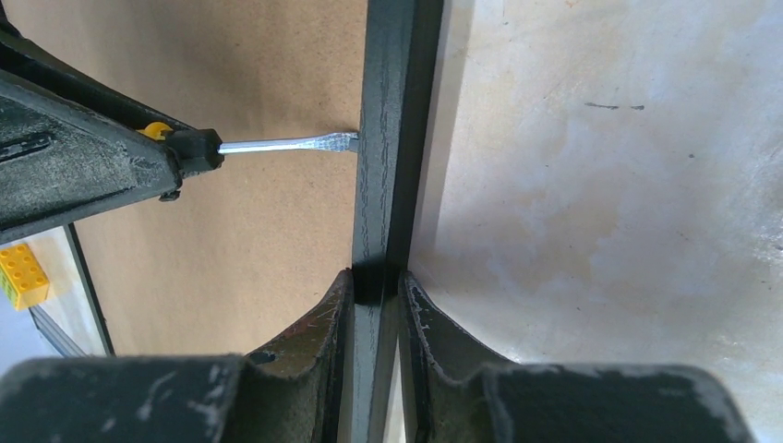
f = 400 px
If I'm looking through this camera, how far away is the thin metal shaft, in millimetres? 134 millimeters
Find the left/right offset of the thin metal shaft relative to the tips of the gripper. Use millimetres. left: 14 millimeters
